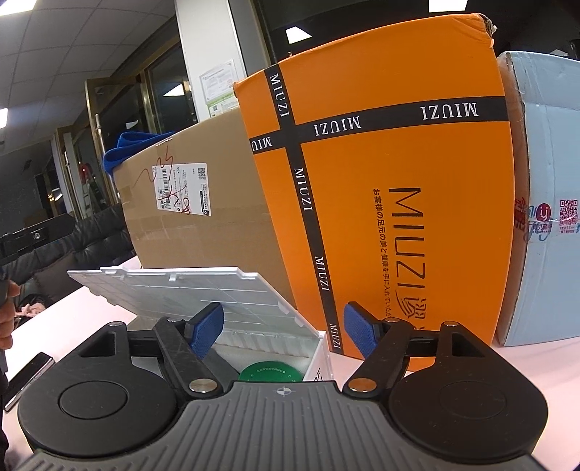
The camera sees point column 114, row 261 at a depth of 69.3 inches.
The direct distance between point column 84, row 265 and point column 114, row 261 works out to 10.0 inches.
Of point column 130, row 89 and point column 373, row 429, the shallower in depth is point column 373, row 429.
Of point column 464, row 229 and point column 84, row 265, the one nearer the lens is point column 464, row 229.
